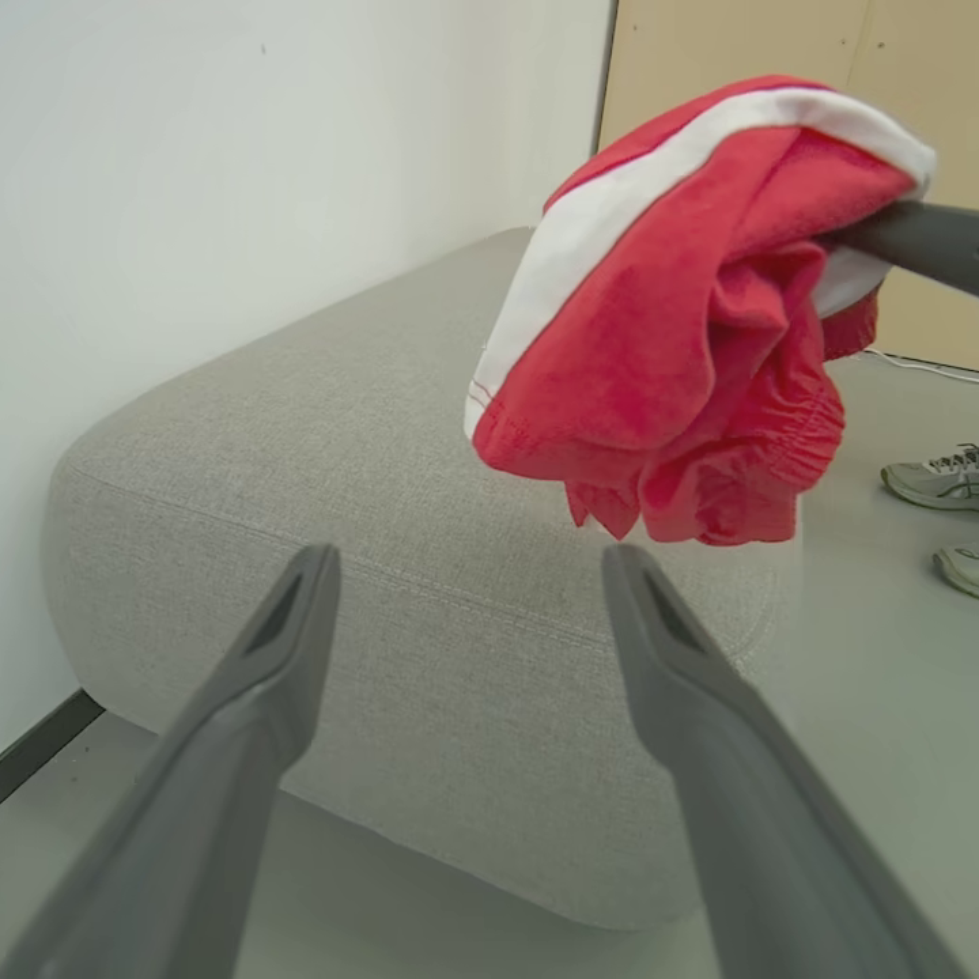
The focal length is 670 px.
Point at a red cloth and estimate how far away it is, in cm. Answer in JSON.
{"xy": [651, 396], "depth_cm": 17.6}
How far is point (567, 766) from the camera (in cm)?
37.3
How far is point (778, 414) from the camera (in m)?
0.198
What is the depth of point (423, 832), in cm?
44.6
